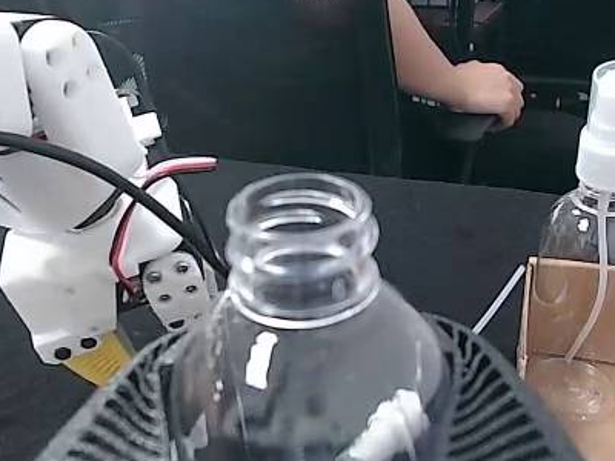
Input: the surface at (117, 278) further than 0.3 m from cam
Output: No.
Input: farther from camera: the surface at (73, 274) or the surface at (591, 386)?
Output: The surface at (591, 386) is more distant.
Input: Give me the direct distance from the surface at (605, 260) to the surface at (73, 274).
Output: Straight line: 0.198 m.
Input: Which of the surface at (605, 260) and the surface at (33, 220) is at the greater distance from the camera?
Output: The surface at (605, 260) is deeper.
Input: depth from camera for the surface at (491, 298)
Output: 0.404 m from the camera.
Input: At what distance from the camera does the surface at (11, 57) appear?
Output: The depth is 0.199 m.
